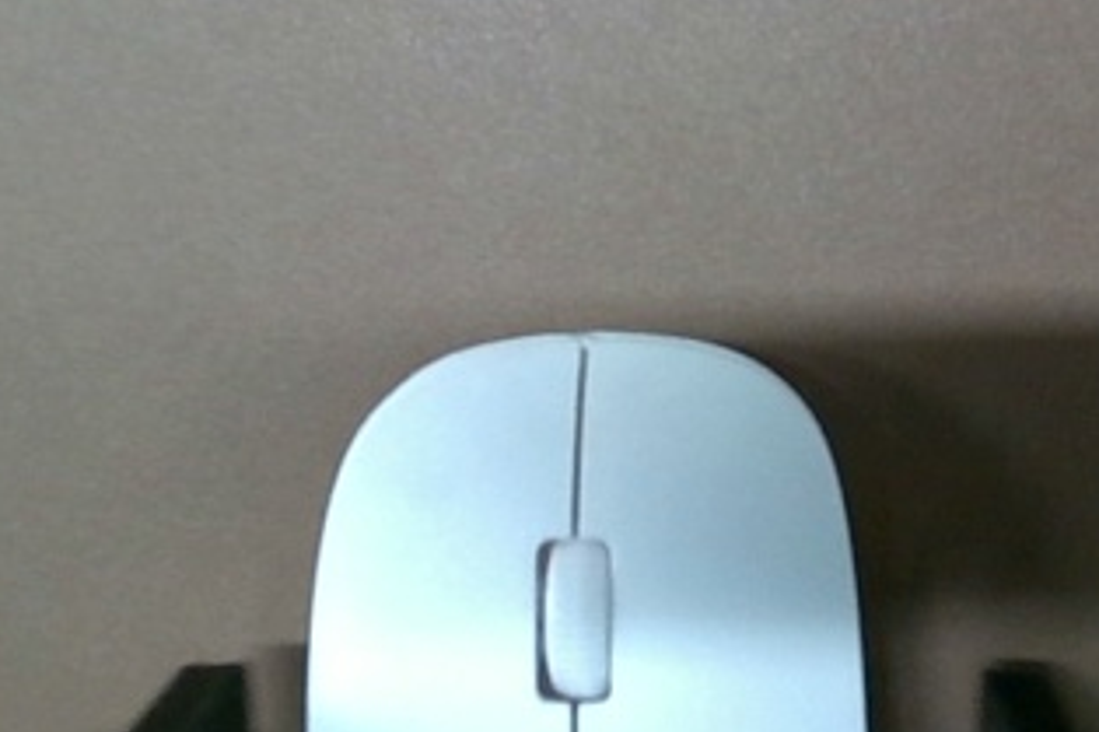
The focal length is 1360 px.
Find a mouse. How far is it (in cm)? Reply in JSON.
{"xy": [593, 691], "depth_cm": 13.6}
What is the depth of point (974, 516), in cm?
15.0
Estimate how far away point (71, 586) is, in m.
0.161
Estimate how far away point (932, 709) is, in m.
0.152
